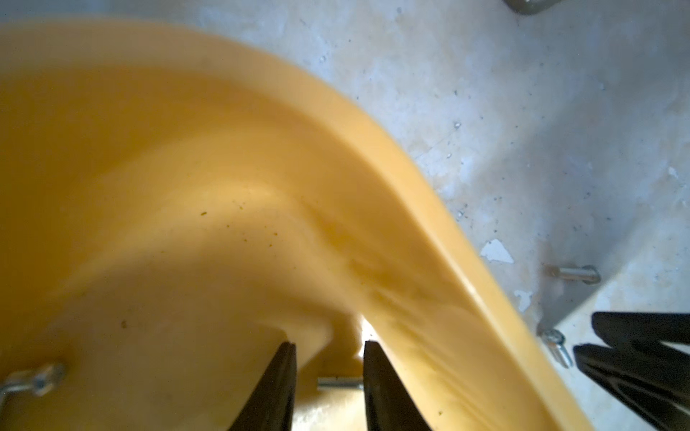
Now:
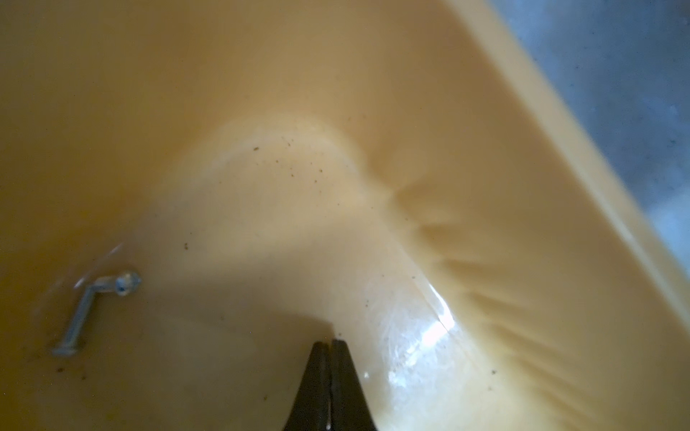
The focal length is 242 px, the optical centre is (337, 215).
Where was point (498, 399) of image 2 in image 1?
out of view
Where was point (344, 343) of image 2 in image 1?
moved
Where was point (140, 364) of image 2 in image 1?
out of view
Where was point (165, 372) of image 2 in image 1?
out of view
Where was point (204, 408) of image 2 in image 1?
out of view
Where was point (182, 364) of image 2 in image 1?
out of view
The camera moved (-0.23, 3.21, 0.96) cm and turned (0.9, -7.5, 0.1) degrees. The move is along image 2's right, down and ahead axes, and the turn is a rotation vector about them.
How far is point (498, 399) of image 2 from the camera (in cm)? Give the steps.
Match in image 1: out of view, so can't triangulate
Estimated depth ≈ 9.8 cm
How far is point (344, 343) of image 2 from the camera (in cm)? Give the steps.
Match in image 1: it moved, so can't triangulate
Estimated depth ≈ 8.9 cm
